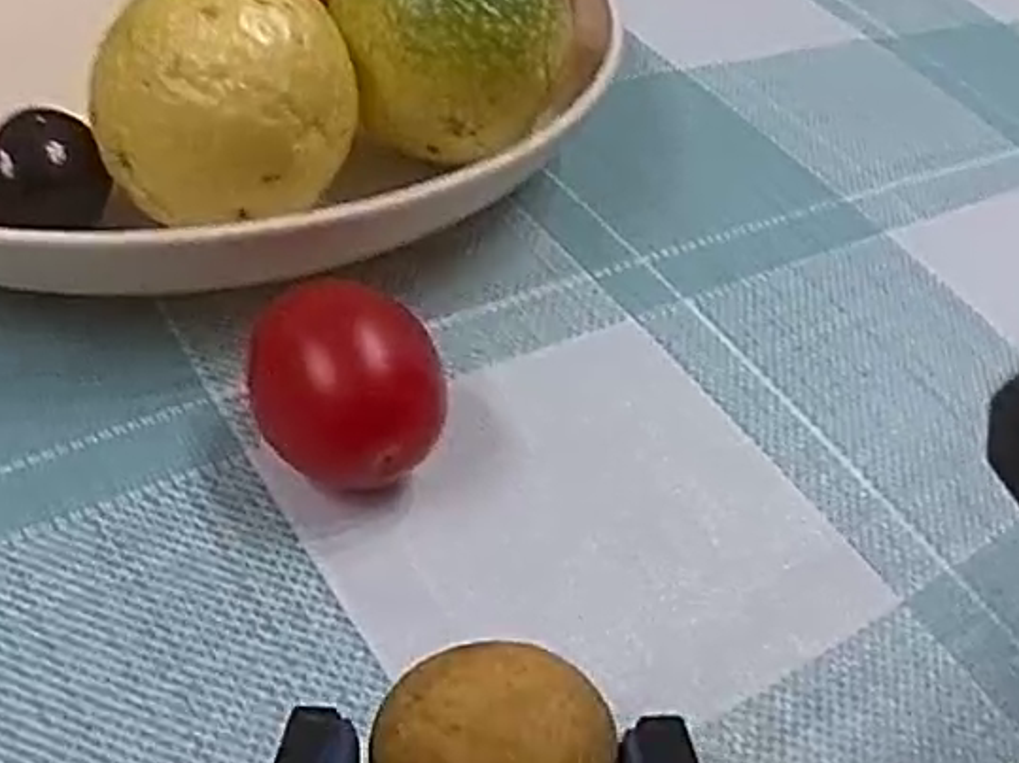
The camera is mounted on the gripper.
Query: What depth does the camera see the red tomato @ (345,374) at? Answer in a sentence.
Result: In this image, the depth of the red tomato @ (345,374) is roughly 16.0 cm.
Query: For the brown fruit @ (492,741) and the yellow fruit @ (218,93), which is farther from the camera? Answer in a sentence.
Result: Of the pair the brown fruit @ (492,741) and the yellow fruit @ (218,93), the one farther out is the yellow fruit.
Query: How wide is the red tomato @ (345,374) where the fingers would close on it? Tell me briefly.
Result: For the red tomato @ (345,374), the width is 2.7 cm.
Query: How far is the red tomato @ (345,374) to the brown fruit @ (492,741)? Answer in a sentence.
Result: The real-world distance between the red tomato @ (345,374) and the brown fruit @ (492,741) is approximately 6.5 cm.
